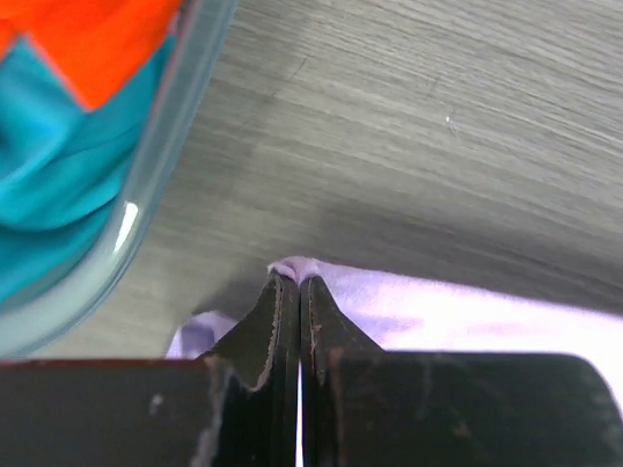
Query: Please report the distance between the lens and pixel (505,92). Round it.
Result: about 22 cm
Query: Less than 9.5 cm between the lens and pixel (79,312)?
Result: no
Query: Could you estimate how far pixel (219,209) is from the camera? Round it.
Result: about 21 cm
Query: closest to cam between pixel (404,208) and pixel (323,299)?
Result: pixel (323,299)
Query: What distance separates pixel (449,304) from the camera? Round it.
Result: about 21 cm
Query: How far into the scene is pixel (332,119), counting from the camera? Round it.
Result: about 21 cm
